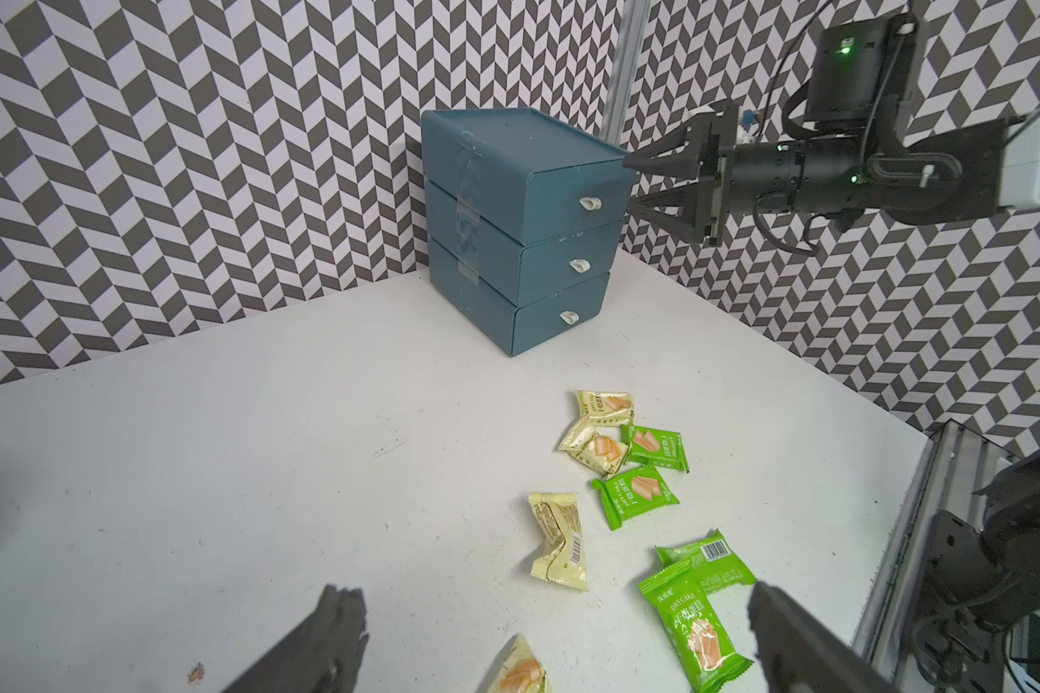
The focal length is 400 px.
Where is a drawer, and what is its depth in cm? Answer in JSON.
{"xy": [520, 165], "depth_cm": 42.2}
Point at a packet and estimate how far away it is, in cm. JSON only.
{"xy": [560, 566], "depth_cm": 34.8}
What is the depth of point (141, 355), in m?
0.467
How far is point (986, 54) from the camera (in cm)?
46.4
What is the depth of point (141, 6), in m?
0.350
